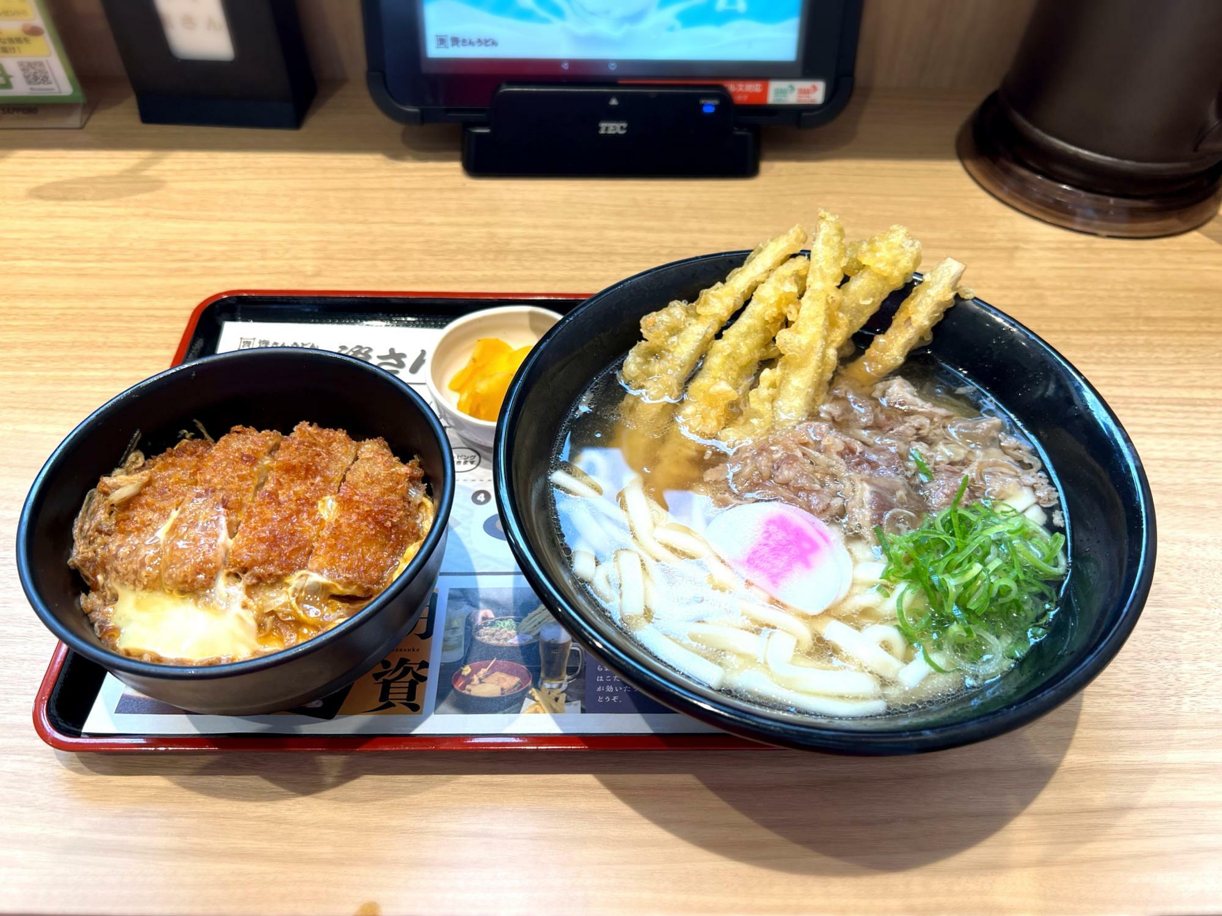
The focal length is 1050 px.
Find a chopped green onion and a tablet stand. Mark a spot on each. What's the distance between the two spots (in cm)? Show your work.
Chopped green onion: at (973, 584), depth ≈ 37.5 cm
Tablet stand: at (611, 132), depth ≈ 61.0 cm
Offset in the image plane ≈ 26.8 cm
Depth offset = 61.0 - 37.5 = 23.5 cm
Total distance = √(offset in the image plane² + depth offset²) = √(26.8² + 23.5²) = 35.6 cm
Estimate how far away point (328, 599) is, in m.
0.365
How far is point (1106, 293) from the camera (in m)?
0.568
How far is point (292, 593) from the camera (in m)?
0.361
